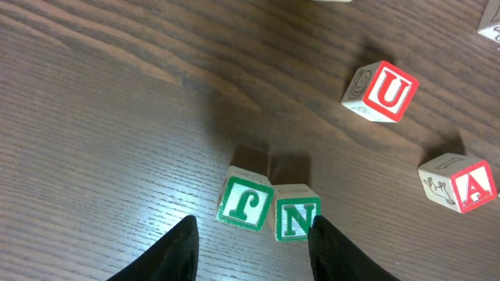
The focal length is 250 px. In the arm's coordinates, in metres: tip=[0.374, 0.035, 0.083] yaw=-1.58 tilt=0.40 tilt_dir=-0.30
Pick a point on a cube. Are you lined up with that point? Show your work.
Cube: at (247, 192)
Going straight down, the gripper lands at: (237, 188)
Gap right in the picture ≈ 0.006 m
Gap up in the picture ≈ -0.003 m
Picture right, in the arm's axes = (cos(yaw), sin(yaw)) = (cos(-1.58), sin(-1.58)) = (-0.009, -1.000)
Picture up, in the arm's axes = (-sin(yaw), cos(yaw)) = (1.000, -0.009)
Move = gap right × picture right + gap up × picture up = 0.006 × (-0.009, -1.000) + (-0.003) × (1.000, -0.009) = (-0.003, -0.006) m
Target = tip + move = (0.374, 0.035) + (-0.003, -0.006) = (0.371, 0.029) m
Distance to move = √((-0.003)² + (-0.006)²) = 0.007 m
Lined up (within 0.02 m)? 0.007 < 0.02, so yes
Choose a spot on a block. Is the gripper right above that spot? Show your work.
Block: at (383, 88)
Going straight down, the gripper lands at: (237, 188)
Gap right in the picture ≈ 0.091 m
Gap up in the picture ≈ 0.063 m
Picture right, in the arm's axes = (cos(yaw), sin(yaw)) = (cos(-1.58), sin(-1.58)) = (-0.009, -1.000)
Picture up, in the arm's axes = (-sin(yaw), cos(yaw)) = (1.000, -0.009)
Move = gap right × picture right + gap up × picture up = 0.091 × (-0.009, -1.000) + 0.063 × (1.000, -0.009) = (0.062, -0.092) m
Target = tip + move = (0.374, 0.035) + (0.062, -0.092) = (0.436, -0.057) m
Distance to move = √(0.062² + (-0.092)²) = 0.111 m
Lined up (within 0.02 m)? 0.111 ≥ 0.02, so no
